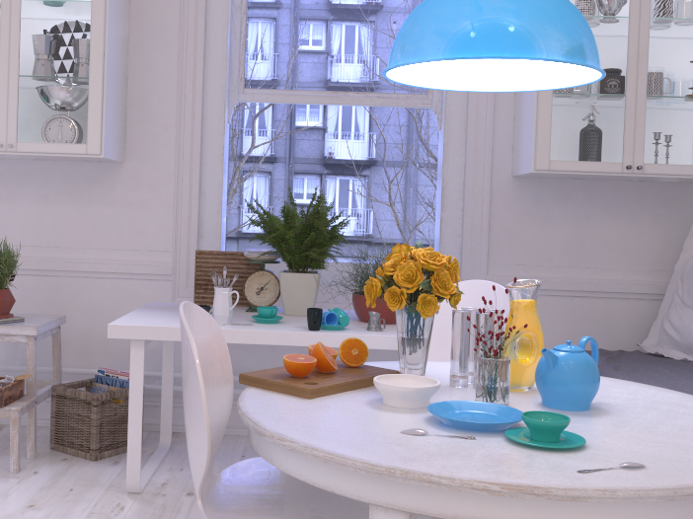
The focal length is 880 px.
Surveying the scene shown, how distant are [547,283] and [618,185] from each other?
0.55m

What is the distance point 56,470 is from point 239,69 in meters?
1.99

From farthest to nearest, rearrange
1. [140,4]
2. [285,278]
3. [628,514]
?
[140,4], [285,278], [628,514]

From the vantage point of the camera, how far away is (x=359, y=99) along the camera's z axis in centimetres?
416

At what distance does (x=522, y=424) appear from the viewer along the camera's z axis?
1.80 meters

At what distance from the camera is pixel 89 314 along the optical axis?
13.3 ft

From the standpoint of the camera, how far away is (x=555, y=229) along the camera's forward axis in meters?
4.09

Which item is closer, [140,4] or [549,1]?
[549,1]

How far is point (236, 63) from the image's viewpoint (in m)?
4.14

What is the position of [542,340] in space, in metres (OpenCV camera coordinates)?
(0.47, 0.20, 2.16)

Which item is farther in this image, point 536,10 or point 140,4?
point 140,4

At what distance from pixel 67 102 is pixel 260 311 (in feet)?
4.12

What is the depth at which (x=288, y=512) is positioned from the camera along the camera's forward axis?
1.80m

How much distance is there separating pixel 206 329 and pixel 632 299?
8.83 feet

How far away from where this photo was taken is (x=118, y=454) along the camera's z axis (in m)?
3.62

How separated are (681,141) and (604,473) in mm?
2534

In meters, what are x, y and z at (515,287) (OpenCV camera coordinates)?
(0.40, 0.07, 2.12)

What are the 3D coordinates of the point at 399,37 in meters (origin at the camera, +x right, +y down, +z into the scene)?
(0.13, -0.57, 2.22)

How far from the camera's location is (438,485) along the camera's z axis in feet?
4.69

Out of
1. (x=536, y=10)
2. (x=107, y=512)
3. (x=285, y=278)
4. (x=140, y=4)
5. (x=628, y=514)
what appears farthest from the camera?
(x=140, y=4)

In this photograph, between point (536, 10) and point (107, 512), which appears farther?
point (107, 512)

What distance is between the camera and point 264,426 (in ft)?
5.51

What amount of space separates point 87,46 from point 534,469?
2.81 metres
